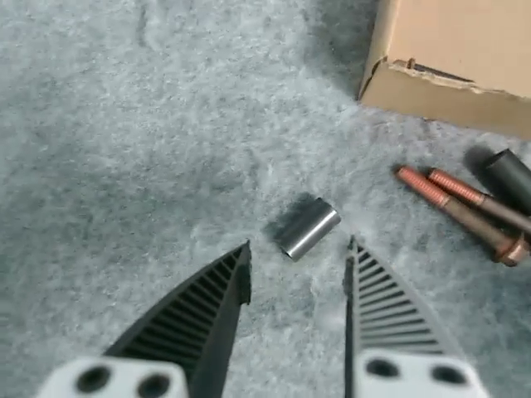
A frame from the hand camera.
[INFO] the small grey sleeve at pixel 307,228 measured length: 0.03 meters
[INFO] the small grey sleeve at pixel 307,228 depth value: 0.19 meters
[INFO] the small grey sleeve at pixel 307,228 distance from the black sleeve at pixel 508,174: 0.11 meters
